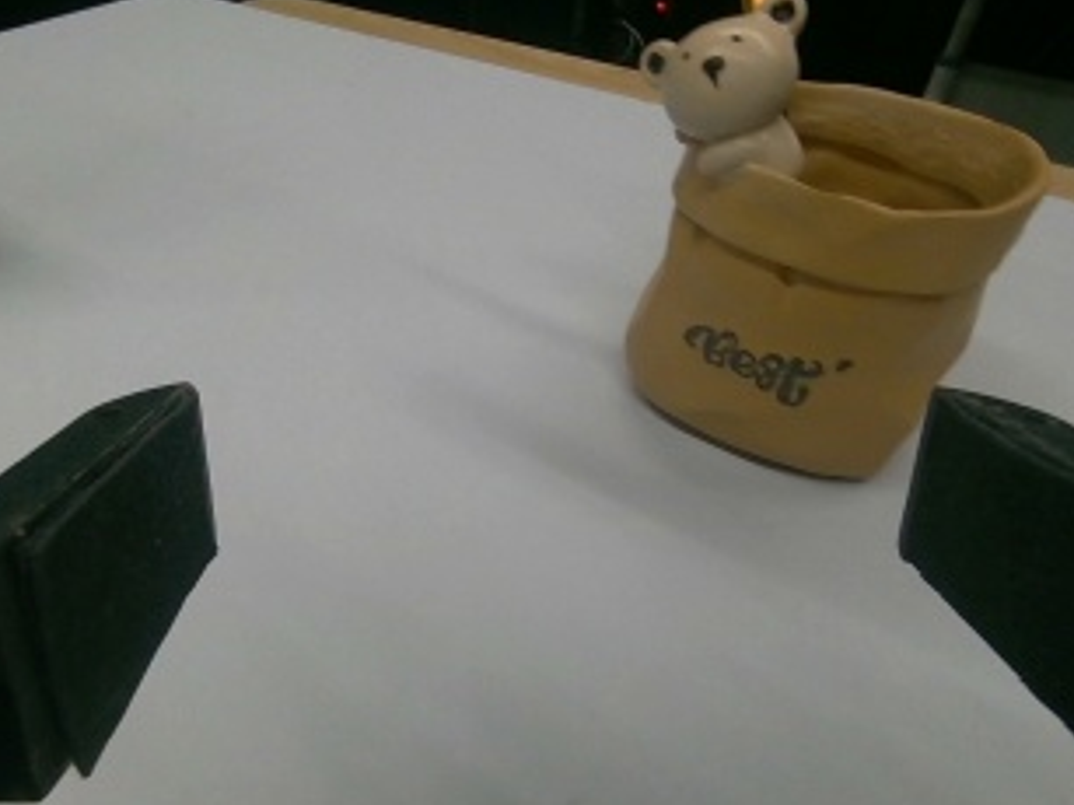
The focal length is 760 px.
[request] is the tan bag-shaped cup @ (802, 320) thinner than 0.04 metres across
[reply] no
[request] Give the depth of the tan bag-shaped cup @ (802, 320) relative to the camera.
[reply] The camera is 0.168 metres from the tan bag-shaped cup @ (802, 320).
